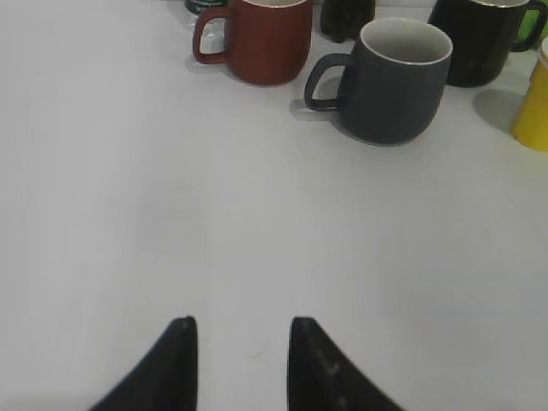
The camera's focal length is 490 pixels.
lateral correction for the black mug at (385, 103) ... right
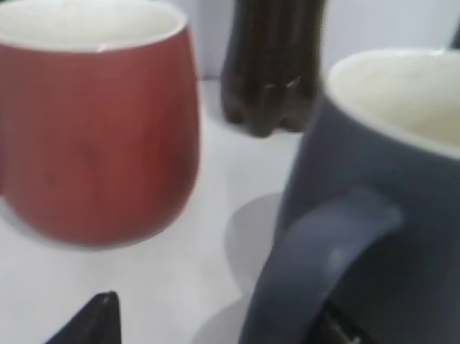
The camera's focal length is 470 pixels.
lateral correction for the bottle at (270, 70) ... right
